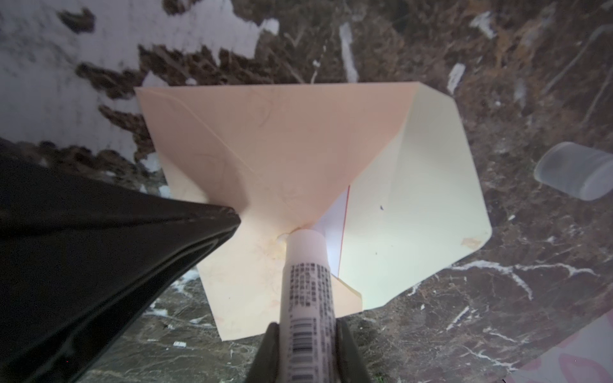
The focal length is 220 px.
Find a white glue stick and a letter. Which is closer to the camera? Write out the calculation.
White glue stick: at (306, 288), depth ≈ 9.4 cm
Letter: at (333, 228), depth ≈ 12.8 cm
Compare the depths: 9.4 < 12.8
Closer to the camera: white glue stick
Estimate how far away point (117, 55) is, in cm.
7.2
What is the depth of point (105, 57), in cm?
7.2
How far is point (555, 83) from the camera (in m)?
0.110
